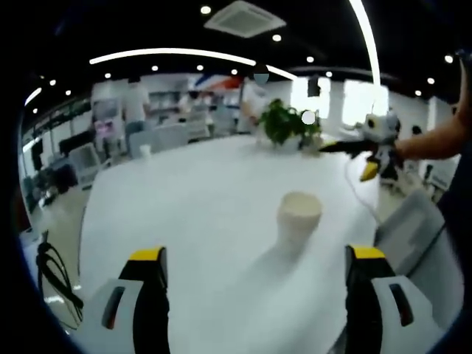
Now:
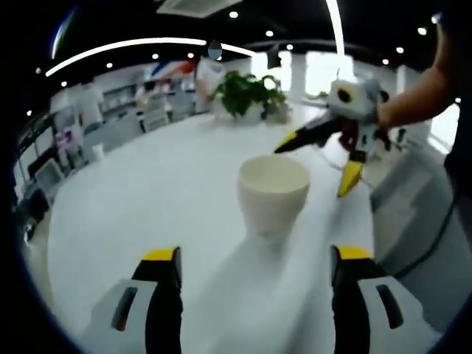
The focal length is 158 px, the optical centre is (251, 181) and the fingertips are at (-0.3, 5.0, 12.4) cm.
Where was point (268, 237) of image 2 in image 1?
[291, 246]
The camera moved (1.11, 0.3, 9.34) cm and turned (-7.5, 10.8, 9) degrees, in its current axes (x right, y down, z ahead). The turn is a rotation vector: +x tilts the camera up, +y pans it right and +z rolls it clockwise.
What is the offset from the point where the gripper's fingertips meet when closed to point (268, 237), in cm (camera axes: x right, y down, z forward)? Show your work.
Same point in image 1: (291, 246)
Lens distortion: too large to triangulate
Depth ≈ 17.8 cm
Right of the camera ≈ 2.1 cm
Down from the camera ≈ 6.7 cm
From the fingertips = (right, down, depth) - fingertips = (2.1, 6.7, 17.8) - (-0.3, 5.0, 12.4) = (2.4, 1.7, 5.4) cm
Between the fingers? no
